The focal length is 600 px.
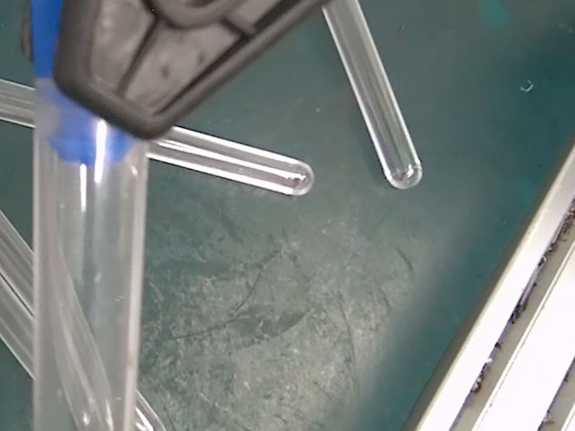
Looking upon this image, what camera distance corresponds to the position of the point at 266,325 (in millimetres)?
257

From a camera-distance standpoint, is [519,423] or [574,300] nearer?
[519,423]

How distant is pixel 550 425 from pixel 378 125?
13.2 centimetres

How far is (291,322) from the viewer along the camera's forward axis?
262mm

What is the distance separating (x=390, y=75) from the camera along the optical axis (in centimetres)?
29.9

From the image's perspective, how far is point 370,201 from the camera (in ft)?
0.93

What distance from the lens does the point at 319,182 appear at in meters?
0.28

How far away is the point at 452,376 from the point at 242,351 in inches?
3.47

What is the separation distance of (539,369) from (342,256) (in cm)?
9.2

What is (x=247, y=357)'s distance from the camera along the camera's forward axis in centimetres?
25.1

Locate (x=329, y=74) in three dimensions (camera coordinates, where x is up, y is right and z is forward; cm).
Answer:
(5.9, 1.5, 28.7)

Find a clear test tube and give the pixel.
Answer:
[84, 308]

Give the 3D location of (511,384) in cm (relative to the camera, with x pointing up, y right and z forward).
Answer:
(-6.4, 8.4, 29.5)

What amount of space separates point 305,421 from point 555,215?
0.14 meters

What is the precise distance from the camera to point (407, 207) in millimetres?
291

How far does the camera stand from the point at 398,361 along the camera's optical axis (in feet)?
0.91

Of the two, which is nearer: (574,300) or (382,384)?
(382,384)
